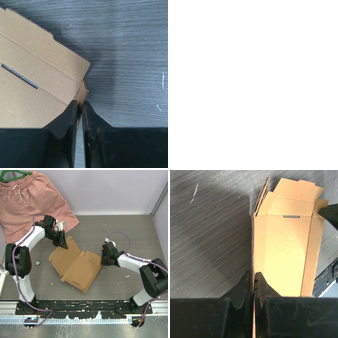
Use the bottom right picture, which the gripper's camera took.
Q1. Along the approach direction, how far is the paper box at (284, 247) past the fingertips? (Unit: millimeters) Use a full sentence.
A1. Looking down the gripper's axis, the fingertips are behind the paper box at (284, 247) by 118mm.

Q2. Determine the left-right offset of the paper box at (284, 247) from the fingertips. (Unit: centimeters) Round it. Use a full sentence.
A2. The TCP must translate sideways to align with the paper box at (284, 247), by 6cm to the right.

